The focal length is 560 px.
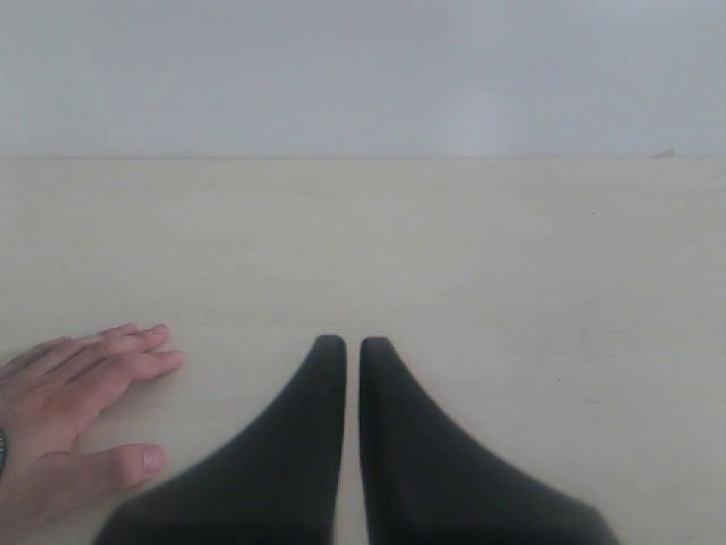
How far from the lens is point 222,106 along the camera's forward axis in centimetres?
56.5

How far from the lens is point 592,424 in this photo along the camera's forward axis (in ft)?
1.106

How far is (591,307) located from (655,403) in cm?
9.2

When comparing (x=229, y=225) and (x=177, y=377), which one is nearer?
(x=177, y=377)

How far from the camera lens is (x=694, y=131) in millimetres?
605

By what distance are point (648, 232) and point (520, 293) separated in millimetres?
162

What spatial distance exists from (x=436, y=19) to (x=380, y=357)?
48.8 centimetres

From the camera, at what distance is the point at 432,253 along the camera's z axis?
483 millimetres

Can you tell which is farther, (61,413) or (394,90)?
(394,90)

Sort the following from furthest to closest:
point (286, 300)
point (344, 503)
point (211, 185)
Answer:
1. point (211, 185)
2. point (286, 300)
3. point (344, 503)

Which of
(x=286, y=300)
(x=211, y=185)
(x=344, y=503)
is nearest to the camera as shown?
(x=344, y=503)

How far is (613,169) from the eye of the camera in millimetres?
617

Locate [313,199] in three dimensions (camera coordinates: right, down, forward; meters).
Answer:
(-0.047, -0.048, 0.556)

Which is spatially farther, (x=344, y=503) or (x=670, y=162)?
(x=670, y=162)

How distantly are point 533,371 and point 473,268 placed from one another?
0.116 m

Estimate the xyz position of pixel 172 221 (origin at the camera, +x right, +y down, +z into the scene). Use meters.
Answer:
(-0.173, -0.023, 0.516)

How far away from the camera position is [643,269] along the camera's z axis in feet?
1.521

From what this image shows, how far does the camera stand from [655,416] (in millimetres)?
341

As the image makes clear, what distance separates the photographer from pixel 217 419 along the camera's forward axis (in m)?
0.344

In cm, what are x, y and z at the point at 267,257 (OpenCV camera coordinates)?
(-8.0, 0.8, 47.8)

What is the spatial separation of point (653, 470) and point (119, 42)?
1.785 ft

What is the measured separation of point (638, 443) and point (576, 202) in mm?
288

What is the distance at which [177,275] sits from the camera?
0.457m
